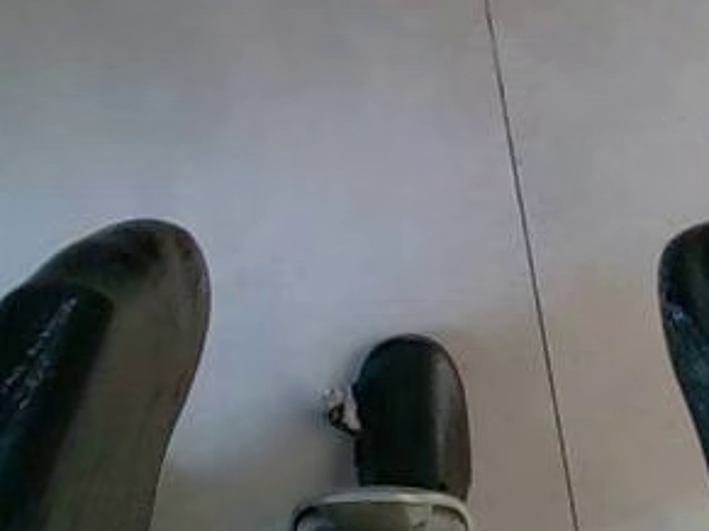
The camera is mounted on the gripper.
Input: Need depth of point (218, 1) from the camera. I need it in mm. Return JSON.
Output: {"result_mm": 643}
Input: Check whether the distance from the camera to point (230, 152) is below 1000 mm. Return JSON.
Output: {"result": true}
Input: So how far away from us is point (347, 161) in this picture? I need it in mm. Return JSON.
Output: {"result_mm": 646}
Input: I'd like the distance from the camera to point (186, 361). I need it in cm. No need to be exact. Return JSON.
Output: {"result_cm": 10}
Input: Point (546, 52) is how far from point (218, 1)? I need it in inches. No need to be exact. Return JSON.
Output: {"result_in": 9}
